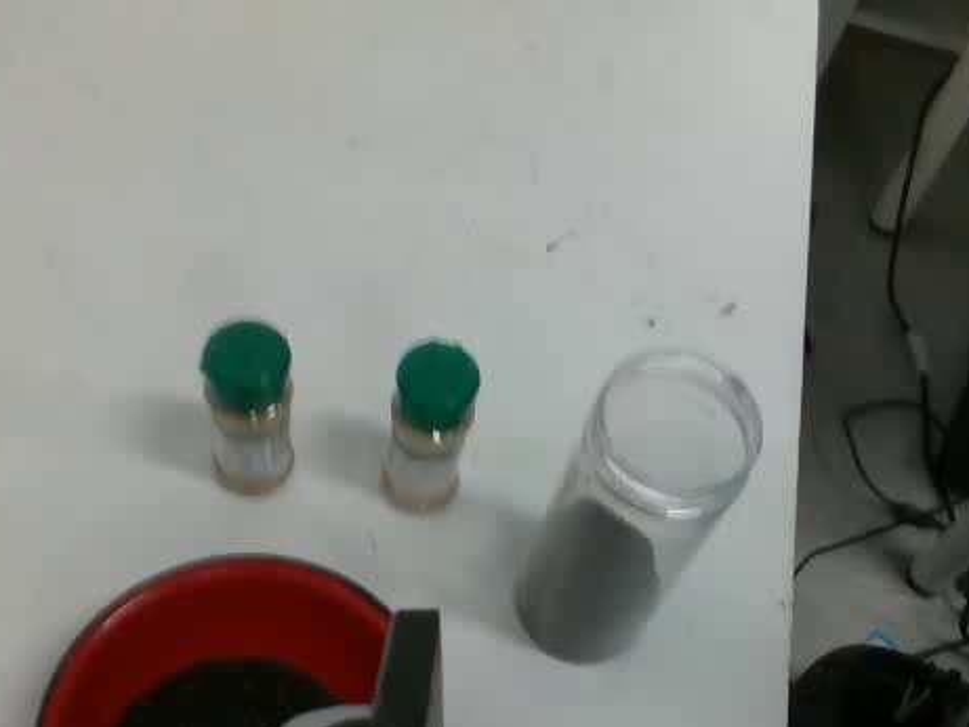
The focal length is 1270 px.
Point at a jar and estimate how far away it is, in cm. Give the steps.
Pixel: (669, 450)
Edges: (564, 477), (702, 540)
Size in the image = sqrt((702 - 564)**2 + (540 - 477)**2) = 152 px
Real size ~ 5.8 cm
Depth = focal length * real size / size in the image = 1270 * 5.8 / 152 = 48.5 cm
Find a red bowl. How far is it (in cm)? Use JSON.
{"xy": [295, 614], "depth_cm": 54.6}
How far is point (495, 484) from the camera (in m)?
0.634
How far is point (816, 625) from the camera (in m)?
1.257
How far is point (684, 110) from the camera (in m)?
0.764
